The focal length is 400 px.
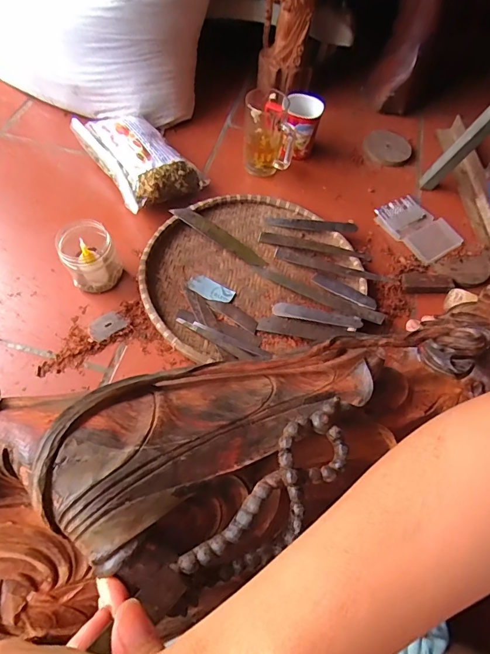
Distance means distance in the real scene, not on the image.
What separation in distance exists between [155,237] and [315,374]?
1.396 feet

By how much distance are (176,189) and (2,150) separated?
376 millimetres

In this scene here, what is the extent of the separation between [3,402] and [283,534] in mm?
179

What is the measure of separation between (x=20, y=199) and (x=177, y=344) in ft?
1.41

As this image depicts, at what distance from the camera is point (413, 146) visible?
33.38 inches

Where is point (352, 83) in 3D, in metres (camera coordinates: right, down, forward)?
(0.271, -0.614, 1.011)

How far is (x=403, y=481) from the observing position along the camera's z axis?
18.0 centimetres

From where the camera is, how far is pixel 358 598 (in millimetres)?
144

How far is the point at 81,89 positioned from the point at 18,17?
0.503ft

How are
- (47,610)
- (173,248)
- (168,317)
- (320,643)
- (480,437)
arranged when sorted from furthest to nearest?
(173,248) → (168,317) → (47,610) → (480,437) → (320,643)

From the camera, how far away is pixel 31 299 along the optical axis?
0.59 metres

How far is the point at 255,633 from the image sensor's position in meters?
0.14

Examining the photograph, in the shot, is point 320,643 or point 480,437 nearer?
point 320,643

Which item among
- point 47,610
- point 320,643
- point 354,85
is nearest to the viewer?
point 320,643

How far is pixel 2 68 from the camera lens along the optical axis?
2.721ft

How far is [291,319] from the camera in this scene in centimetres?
59.6

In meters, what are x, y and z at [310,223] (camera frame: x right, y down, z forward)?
(0.112, -0.179, 0.688)

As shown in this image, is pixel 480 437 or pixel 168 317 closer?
pixel 480 437

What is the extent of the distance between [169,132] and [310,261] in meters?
0.43

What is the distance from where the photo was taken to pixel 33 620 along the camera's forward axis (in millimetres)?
211

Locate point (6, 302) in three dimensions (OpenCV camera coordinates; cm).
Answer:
(-35.2, -3.6, 58.9)

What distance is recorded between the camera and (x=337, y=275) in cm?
64.4
